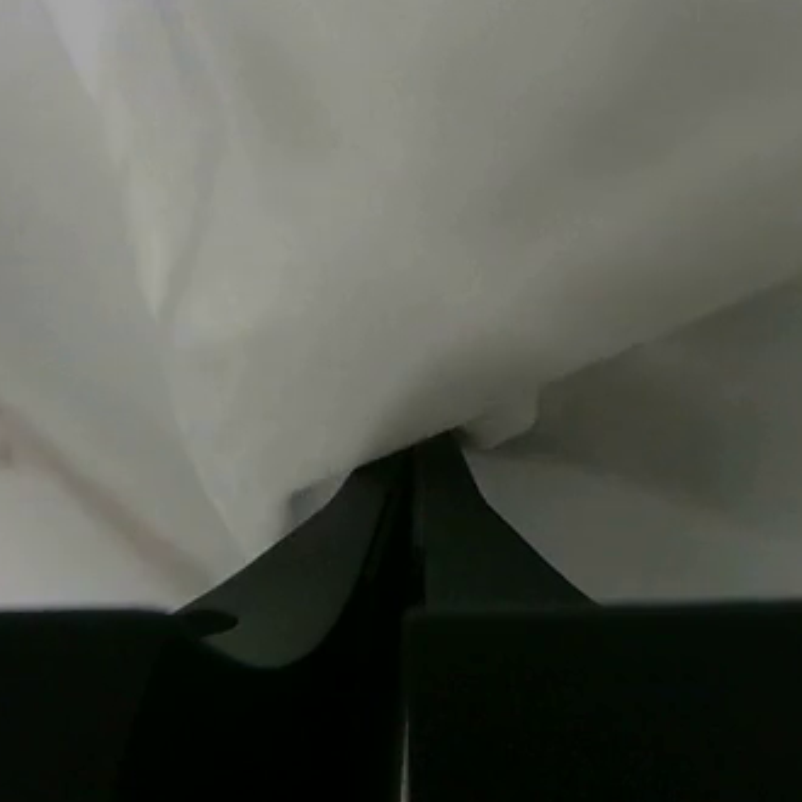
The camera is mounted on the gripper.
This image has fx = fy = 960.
- white fabric (x, y): (521, 86)
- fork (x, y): fork not found
